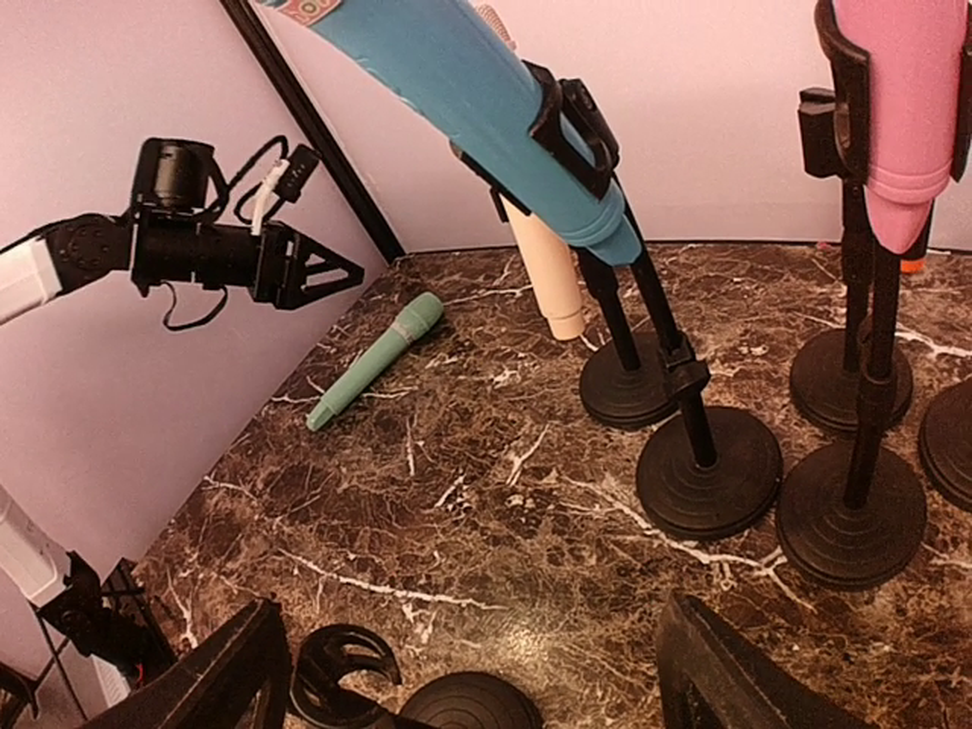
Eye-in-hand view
(1) After a horizontal flip of this photo, the gripper would be on which side of the beige microphone at (549, 261): right or left?
A: right
B: left
Solution: A
(2) If a conveyor moved the beige microphone at (549, 261) sideways until it reached the gripper, would it carry the beige microphone at (549, 261) right or left in the camera image?
A: right
B: left
Solution: B
(3) If a gradient fades the image to black at its bottom edge, which of the beige microphone at (549, 261) or the blue microphone at (433, 52) would be dimmed more?
A: the blue microphone
B: the beige microphone
Solution: B
(4) In top-left-origin pixel coordinates, would checking whether the y of the blue microphone at (433, 52) is below the y of the beige microphone at (549, 261) numerically return true?
A: yes
B: no
Solution: A
(5) Suppose the beige microphone at (549, 261) and the blue microphone at (433, 52) traded spots. Would the beige microphone at (549, 261) then be farther from the camera than the blue microphone at (433, 52)?
A: yes
B: no
Solution: B
